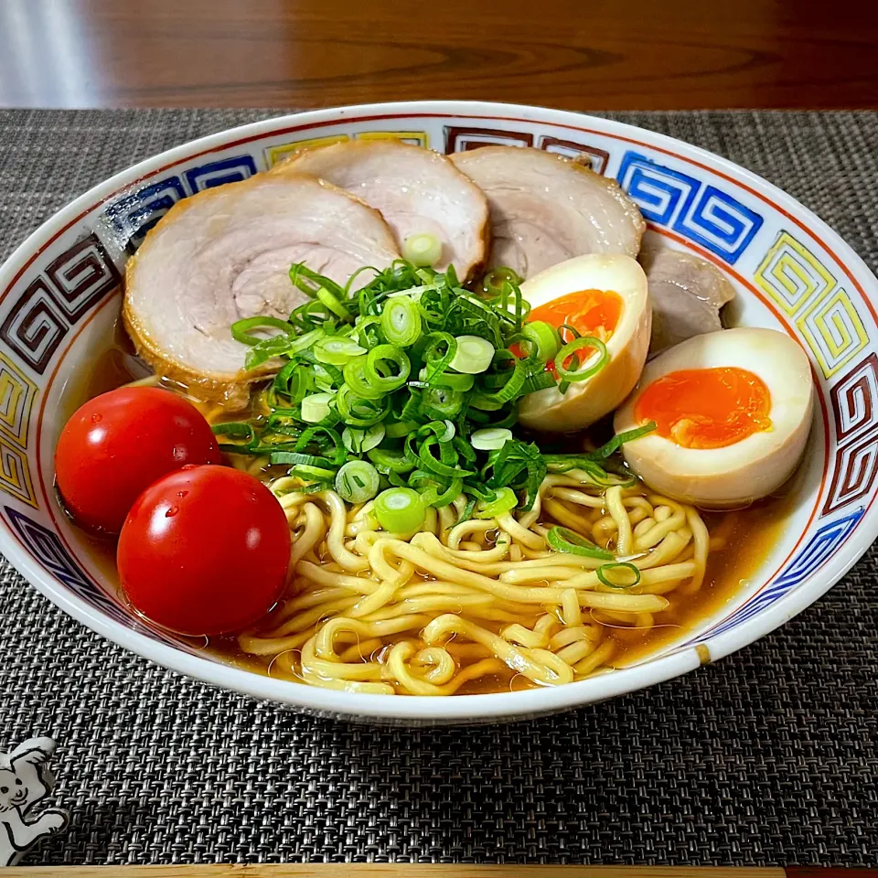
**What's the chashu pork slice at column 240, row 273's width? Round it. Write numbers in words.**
Seven centimetres.

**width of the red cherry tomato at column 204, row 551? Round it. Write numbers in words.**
Four centimetres.

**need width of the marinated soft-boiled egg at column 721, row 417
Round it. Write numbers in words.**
Four centimetres.

